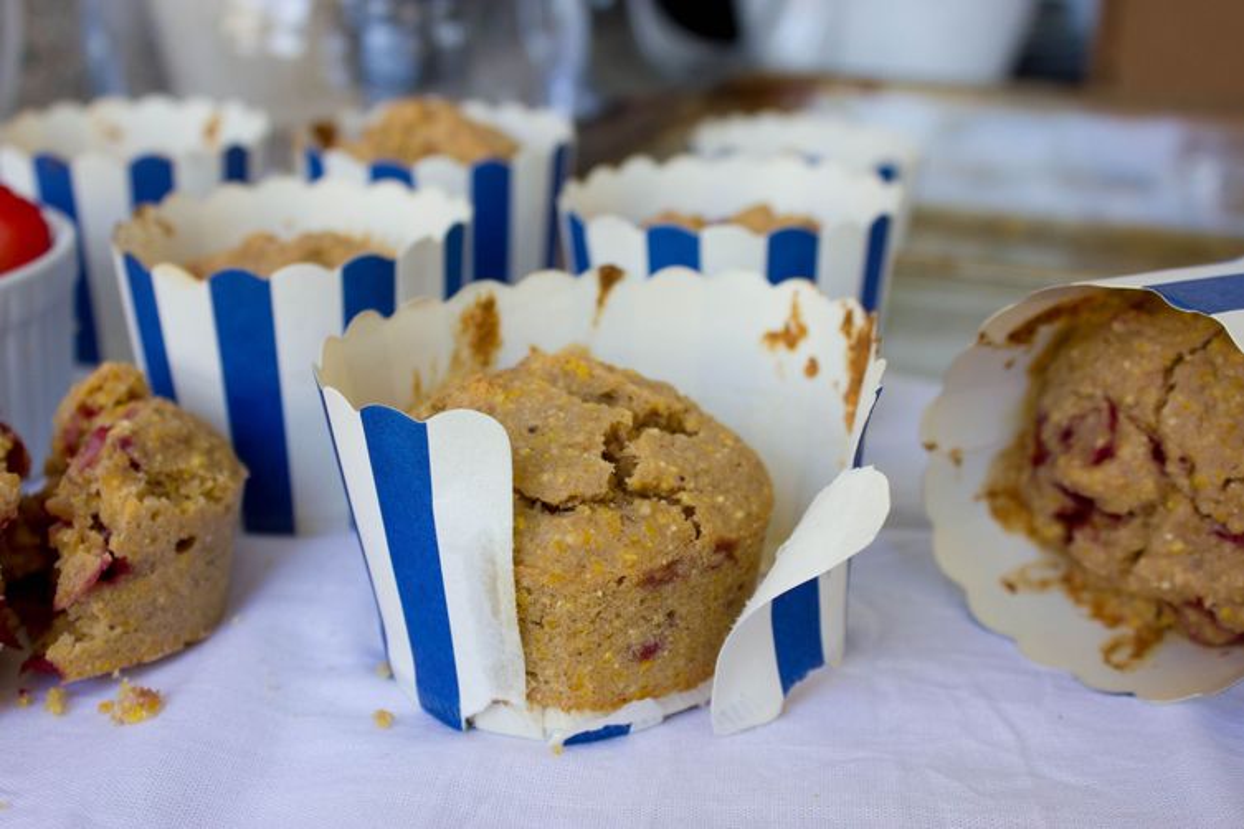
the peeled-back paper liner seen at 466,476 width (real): 70mm
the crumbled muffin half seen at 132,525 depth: 269mm
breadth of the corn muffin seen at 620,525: 48mm
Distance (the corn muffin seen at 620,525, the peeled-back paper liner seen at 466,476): 23mm
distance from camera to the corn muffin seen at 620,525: 260mm
